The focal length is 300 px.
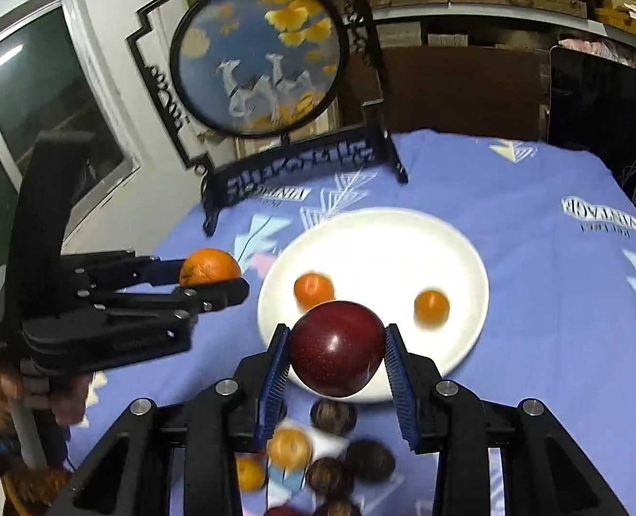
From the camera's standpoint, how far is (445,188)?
44.5cm

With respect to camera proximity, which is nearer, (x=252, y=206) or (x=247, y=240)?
(x=247, y=240)

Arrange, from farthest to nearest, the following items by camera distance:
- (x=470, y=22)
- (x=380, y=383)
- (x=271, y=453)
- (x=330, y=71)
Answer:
(x=470, y=22) > (x=330, y=71) > (x=380, y=383) > (x=271, y=453)

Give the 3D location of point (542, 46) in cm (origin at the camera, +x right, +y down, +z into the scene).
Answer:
(80.3, -78.2, 62.6)

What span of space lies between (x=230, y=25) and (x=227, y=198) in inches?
13.44

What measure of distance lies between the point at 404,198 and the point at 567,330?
31.6 cm

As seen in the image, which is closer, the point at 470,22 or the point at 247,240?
the point at 247,240

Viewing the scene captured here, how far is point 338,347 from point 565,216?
415mm

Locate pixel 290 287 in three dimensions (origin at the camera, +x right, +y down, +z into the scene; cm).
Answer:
(-3.5, 3.7, 36.7)

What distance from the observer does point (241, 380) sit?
81 mm

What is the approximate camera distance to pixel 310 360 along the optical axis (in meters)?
0.107

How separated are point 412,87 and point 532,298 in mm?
1017

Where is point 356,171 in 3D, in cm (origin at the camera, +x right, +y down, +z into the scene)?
(7.4, -16.8, 55.6)

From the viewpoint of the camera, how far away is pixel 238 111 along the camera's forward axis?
46.0 cm

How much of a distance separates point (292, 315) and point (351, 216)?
156 mm

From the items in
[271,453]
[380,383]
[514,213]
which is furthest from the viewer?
[514,213]

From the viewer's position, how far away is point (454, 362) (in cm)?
22.5

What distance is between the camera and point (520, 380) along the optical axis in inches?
8.46

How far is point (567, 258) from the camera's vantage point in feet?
0.899

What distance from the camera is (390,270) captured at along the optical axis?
0.354 metres

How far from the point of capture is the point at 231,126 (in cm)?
47.7

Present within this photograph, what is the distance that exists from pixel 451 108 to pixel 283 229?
0.902m

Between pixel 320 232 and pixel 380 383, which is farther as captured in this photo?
pixel 320 232
